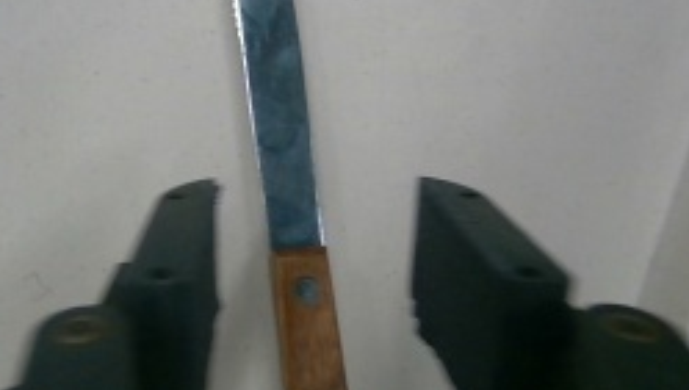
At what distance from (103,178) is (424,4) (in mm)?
97

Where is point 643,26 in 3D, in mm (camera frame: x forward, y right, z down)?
(183, 85, -49)

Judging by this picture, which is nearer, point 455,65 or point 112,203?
point 112,203

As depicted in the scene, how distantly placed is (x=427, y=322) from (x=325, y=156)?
0.209ft

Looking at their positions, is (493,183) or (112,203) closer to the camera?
(112,203)

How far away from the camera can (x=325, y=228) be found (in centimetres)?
15.0

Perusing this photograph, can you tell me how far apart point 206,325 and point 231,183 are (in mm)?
67

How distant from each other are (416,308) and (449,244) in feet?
0.065

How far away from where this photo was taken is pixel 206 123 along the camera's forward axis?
0.480 ft

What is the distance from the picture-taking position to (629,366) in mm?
67

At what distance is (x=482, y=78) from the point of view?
0.168 m

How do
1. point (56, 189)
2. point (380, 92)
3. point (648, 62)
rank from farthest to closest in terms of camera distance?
point (648, 62) > point (380, 92) > point (56, 189)

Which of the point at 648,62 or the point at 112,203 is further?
the point at 648,62

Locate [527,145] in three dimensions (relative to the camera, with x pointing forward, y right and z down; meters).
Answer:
(0.167, 0.048, -0.013)

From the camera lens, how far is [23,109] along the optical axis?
13.6 cm

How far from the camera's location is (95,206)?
0.448ft

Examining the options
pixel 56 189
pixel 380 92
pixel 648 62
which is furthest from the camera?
pixel 648 62

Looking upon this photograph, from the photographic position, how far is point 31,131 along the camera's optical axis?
13.5 cm

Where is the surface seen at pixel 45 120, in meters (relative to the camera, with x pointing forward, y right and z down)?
(0.137, -0.072, -0.018)

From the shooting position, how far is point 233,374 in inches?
5.46

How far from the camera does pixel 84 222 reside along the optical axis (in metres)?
0.135

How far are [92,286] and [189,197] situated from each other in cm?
5.5
